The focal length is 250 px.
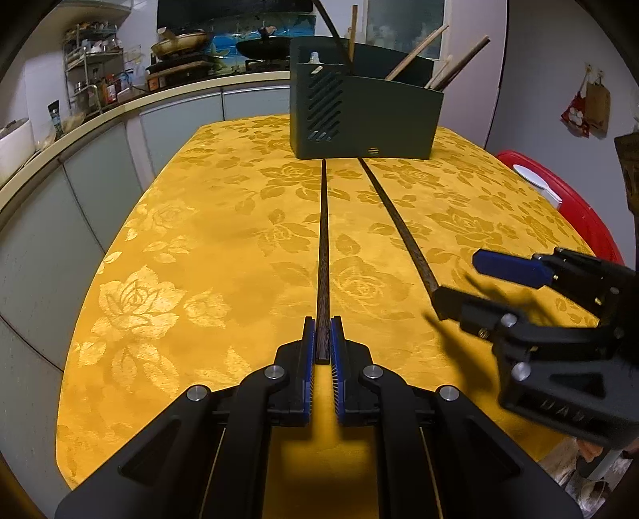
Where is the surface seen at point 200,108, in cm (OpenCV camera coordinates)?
(-46.1, -60.9, 73.2)

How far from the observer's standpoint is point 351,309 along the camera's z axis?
0.142 m

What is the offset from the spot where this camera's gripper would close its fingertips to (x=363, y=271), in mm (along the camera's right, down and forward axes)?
(30, -31, 33)

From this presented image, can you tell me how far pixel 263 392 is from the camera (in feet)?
0.232

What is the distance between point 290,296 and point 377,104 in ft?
0.854

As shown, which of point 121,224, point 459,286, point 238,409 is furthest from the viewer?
point 121,224

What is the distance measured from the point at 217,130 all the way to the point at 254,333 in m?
0.457

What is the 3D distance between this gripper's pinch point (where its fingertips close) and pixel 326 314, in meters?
0.011

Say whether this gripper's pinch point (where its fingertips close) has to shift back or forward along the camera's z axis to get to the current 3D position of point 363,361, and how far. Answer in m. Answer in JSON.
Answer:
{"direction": "back", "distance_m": 0.040}

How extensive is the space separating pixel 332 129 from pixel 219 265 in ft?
0.718

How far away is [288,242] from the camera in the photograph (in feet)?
0.592

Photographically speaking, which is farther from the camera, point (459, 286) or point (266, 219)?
point (266, 219)

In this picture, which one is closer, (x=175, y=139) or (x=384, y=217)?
(x=384, y=217)

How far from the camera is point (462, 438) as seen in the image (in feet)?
0.156

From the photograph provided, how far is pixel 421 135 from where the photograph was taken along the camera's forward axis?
0.298 meters

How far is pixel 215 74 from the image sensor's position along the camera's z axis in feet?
2.437

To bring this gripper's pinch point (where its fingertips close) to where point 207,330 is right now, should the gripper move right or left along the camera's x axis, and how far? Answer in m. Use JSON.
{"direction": "left", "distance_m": 0.063}

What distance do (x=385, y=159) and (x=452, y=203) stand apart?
0.118 metres

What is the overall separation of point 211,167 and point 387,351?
0.293 m

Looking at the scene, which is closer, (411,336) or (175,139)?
(411,336)

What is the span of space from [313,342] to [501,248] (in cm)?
20.5

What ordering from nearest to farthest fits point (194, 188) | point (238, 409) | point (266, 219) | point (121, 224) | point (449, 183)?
point (238, 409)
point (266, 219)
point (194, 188)
point (449, 183)
point (121, 224)

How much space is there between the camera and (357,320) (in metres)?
0.137

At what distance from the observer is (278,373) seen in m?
0.080

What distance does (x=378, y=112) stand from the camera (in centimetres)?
26.3

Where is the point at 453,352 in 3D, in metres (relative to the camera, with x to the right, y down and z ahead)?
(0.078, 0.050, 0.121)

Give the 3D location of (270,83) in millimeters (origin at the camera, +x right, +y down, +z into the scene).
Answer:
(-185, -695, 741)
